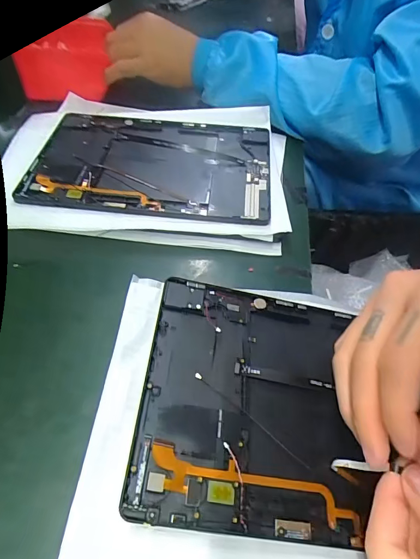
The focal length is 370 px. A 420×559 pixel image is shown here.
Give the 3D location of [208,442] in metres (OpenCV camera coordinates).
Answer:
(-0.001, 0.096, 0.220)

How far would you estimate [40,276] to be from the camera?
0.318 meters

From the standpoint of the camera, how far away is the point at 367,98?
41.4 centimetres

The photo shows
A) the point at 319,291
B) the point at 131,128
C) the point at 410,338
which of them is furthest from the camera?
the point at 319,291

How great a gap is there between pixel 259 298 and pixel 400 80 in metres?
0.284

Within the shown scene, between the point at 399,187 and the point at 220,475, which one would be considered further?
the point at 399,187

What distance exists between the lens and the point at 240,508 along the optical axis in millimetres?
204

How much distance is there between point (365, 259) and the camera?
67.9 cm

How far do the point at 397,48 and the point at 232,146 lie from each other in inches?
7.65

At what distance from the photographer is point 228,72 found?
0.425 metres

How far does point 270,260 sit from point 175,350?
0.130m

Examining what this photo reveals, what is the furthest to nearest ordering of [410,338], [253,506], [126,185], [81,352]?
[126,185] > [81,352] > [253,506] > [410,338]

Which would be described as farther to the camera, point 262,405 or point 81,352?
point 81,352

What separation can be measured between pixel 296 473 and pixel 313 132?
367mm

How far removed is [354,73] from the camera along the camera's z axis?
41.6cm

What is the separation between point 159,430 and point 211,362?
54 mm

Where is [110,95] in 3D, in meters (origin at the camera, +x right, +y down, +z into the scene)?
(-0.124, -0.231, 0.466)

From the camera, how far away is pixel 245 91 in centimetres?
44.1

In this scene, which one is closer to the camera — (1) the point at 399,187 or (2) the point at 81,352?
(2) the point at 81,352

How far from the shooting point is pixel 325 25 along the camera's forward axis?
58.5 cm

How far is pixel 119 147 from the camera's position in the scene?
0.401 m

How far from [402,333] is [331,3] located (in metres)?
0.569

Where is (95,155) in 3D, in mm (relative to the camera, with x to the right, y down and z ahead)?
(-120, -130, 389)
